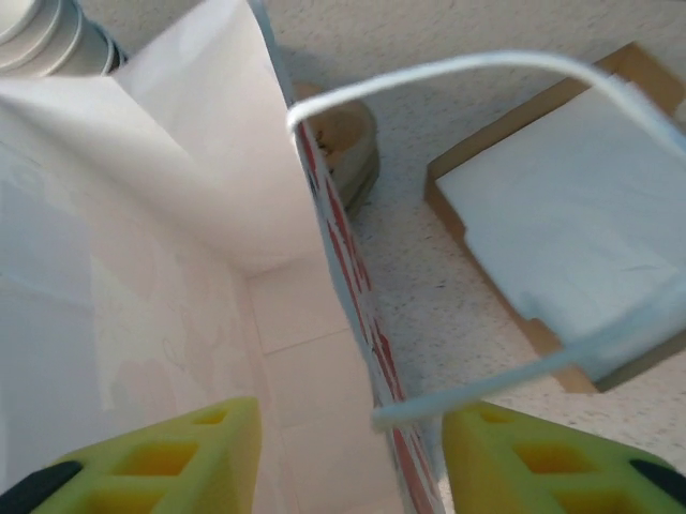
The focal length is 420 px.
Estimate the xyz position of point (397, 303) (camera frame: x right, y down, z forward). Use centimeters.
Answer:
(4.5, 3.7, 36.3)

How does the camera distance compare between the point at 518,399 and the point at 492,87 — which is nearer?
the point at 518,399

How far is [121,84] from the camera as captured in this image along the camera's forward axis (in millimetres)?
140

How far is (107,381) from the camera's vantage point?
6.36 inches

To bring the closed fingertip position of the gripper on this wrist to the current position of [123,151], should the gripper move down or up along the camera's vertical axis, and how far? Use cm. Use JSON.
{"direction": "up", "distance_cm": 8.0}

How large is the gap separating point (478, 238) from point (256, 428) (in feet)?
0.974

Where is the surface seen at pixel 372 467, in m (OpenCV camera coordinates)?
(0.022, 0.162, 0.328)

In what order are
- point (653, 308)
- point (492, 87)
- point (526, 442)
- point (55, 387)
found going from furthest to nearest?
point (492, 87), point (653, 308), point (55, 387), point (526, 442)

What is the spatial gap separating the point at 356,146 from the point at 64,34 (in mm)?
221

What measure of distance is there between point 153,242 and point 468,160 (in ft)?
0.886

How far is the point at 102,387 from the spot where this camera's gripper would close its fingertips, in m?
0.114

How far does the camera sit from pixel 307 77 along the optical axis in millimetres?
448

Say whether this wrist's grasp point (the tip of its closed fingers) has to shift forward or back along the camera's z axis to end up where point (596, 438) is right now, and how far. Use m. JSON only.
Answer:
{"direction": "back", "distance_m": 0.023}

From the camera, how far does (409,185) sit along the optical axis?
39.4cm

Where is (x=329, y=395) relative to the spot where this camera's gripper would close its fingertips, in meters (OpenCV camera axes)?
(-0.014, 0.077, 0.255)

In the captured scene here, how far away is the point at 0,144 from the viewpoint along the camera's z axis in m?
0.141

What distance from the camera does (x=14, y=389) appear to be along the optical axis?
125mm

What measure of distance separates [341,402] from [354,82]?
1.041 feet

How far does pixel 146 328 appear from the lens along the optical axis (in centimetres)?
19.7

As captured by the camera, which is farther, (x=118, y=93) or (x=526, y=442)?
(x=118, y=93)

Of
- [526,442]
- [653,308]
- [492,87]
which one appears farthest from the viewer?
[492,87]

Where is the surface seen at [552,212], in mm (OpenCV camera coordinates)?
(173, -41, 347)

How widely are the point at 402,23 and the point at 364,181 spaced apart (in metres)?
0.229

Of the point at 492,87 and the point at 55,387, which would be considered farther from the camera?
the point at 492,87

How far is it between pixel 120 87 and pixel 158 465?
0.409 ft

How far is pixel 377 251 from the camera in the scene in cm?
38.0

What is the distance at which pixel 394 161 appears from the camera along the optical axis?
0.404 m
